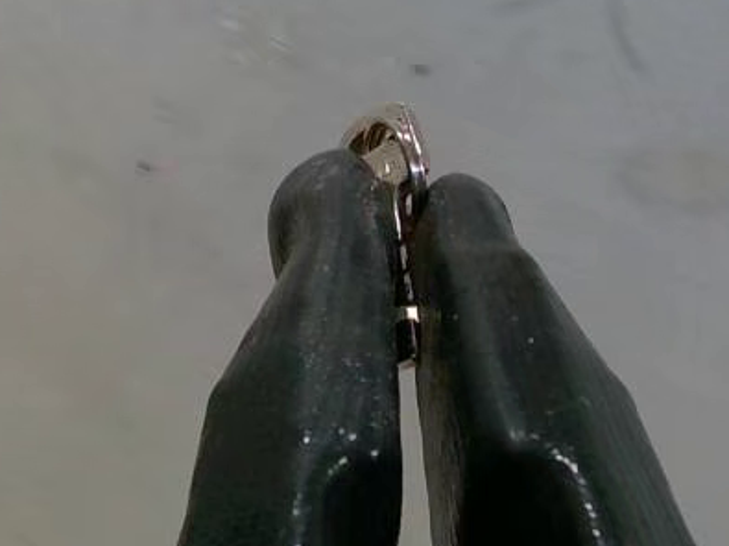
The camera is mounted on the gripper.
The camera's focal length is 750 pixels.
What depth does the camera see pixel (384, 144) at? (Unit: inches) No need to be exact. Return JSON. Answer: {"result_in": 4}
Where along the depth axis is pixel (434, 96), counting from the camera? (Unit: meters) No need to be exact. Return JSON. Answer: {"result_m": 0.49}
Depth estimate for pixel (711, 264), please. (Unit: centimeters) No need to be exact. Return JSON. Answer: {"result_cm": 45}
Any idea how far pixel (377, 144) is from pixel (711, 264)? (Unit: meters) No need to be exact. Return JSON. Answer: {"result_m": 0.39}
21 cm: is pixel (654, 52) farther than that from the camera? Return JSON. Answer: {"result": true}
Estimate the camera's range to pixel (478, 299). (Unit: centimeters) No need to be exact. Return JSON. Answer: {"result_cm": 7}
